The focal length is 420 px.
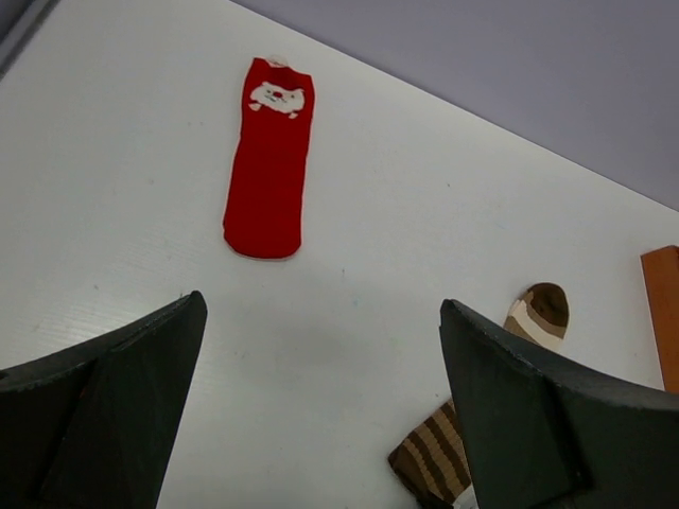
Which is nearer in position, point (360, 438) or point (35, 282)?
point (35, 282)

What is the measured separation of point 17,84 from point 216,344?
0.31 metres

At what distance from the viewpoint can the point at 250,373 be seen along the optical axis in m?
0.38

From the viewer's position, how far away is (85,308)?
349mm

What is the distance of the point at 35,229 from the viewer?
356 millimetres

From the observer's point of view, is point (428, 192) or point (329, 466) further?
point (428, 192)

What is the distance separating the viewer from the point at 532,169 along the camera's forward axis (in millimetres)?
621

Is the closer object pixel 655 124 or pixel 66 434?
pixel 66 434

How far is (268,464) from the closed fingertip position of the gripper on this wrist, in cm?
27.2

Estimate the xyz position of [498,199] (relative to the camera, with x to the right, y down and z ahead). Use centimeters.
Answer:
(22.1, -7.9, 57.2)

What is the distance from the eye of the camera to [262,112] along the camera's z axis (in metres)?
0.47

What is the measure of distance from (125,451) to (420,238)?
43.9 centimetres

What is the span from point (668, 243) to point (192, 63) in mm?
777

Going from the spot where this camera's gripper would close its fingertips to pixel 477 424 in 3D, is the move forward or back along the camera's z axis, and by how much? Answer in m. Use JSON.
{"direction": "back", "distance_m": 0.041}

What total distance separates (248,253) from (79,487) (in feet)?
1.12

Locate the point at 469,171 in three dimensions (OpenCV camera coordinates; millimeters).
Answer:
(181, -119, 571)

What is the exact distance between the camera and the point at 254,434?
0.36 meters

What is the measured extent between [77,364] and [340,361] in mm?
345

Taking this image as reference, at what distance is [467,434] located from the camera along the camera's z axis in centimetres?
11.7

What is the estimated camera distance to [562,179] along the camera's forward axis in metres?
0.64

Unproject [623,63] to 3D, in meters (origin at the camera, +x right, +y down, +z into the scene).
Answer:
(0.352, -0.240, 0.506)

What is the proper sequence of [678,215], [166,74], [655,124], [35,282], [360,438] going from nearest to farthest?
[35,282] < [360,438] < [166,74] < [655,124] < [678,215]

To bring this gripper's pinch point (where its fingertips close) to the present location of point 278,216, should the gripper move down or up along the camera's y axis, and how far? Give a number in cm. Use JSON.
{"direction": "up", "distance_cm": 6.0}

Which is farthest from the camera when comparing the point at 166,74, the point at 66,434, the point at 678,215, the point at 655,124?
the point at 678,215

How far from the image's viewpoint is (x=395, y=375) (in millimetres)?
430

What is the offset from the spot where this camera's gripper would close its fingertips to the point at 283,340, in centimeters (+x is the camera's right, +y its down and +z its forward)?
(-4.6, 6.3, 25.2)

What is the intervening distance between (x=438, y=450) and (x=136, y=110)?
0.46 m
